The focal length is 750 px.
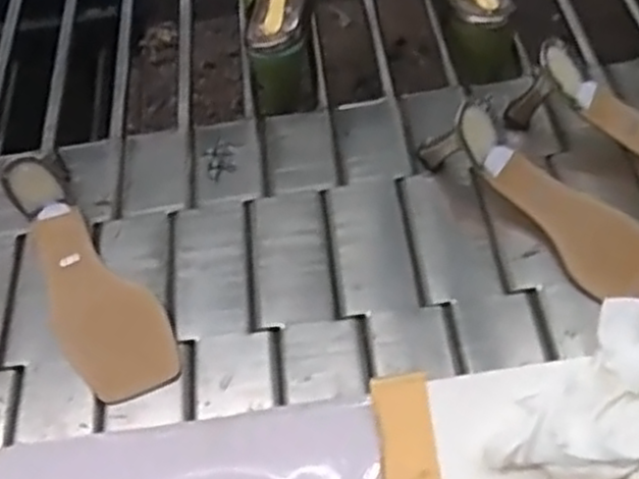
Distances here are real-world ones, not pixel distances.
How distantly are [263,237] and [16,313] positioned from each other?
0.660ft

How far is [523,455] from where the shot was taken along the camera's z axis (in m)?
0.409

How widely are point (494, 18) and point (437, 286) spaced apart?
24.4 cm

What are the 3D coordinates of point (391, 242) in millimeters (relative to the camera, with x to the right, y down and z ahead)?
(58, 2, 600)

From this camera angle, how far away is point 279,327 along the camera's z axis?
1.829ft

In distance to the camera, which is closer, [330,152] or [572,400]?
[572,400]

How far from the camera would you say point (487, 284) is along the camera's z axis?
632 millimetres

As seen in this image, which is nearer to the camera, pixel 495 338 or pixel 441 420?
pixel 441 420

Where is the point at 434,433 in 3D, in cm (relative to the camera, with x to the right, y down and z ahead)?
(6.7, 11.3, 43.7)

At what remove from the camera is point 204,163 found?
2.162 feet

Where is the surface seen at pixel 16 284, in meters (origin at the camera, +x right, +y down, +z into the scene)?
(-0.242, 0.036, 0.606)

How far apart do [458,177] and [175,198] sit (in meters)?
0.241

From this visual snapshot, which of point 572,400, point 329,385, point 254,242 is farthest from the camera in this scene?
point 254,242

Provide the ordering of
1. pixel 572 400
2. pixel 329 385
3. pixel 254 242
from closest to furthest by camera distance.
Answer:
1. pixel 572 400
2. pixel 329 385
3. pixel 254 242

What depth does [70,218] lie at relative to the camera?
2.018 ft

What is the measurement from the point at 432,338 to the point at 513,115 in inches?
8.51

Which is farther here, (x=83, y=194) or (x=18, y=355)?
(x=83, y=194)

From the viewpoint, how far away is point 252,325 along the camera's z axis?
1.837ft

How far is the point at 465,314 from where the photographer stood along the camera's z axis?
0.627m

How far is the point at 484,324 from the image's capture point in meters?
0.625

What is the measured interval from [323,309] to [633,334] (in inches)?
8.57

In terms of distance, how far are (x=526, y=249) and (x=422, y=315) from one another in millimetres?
97

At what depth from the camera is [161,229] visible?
0.623m
